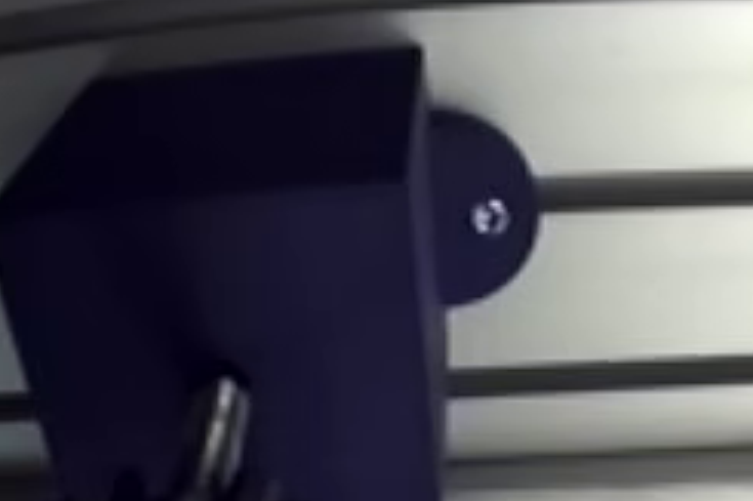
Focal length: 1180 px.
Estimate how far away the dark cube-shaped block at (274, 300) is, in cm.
20.9
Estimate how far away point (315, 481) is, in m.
0.220
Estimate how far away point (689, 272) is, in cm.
27.0
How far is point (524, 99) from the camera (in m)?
0.248
